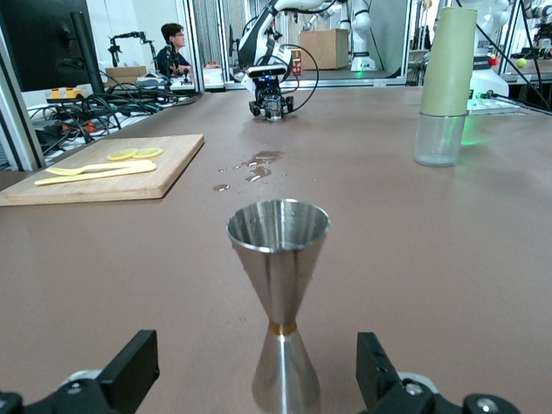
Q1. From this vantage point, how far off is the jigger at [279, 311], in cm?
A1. 16.5 cm from the camera.

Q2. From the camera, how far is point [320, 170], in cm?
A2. 57.4 cm or so.

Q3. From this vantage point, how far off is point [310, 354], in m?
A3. Depth: 0.229 m.

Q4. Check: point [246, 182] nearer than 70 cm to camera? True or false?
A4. true

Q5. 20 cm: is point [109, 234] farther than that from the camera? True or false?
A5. true

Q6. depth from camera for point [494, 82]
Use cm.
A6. The camera is 94.9 cm from point [494, 82].

